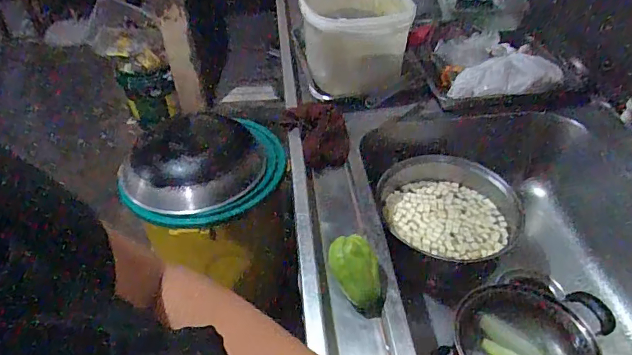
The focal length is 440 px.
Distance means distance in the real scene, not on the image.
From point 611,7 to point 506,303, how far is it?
1.817 ft

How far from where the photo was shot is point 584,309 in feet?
2.129

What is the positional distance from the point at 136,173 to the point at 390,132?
2.130 feet

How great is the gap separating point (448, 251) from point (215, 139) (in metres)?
0.611

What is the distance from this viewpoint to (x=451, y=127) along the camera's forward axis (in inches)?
34.80

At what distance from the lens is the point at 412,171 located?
2.888ft

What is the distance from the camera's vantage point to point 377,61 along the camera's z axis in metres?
0.932

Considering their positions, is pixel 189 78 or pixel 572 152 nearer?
pixel 572 152

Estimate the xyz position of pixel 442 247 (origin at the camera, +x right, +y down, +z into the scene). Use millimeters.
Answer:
(221, 121, 773)

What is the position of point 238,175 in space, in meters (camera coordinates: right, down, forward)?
(-0.190, -0.005, 1.097)

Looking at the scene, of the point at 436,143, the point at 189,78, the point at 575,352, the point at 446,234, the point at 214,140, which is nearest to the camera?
the point at 575,352

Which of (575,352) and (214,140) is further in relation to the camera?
(214,140)

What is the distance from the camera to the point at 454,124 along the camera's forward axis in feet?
2.900

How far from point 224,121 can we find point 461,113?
1.769 ft

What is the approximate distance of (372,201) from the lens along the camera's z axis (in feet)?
2.811

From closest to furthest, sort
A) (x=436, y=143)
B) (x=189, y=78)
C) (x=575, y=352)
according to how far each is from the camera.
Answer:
(x=575, y=352)
(x=436, y=143)
(x=189, y=78)

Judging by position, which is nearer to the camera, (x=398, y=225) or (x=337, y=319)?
(x=337, y=319)

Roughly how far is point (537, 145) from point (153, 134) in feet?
2.838

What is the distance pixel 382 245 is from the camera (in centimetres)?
61.7

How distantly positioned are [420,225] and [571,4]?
1.597ft

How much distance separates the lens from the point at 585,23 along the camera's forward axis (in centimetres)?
81.9

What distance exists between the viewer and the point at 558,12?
0.824m

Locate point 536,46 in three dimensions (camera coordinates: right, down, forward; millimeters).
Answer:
(436, -259, 879)
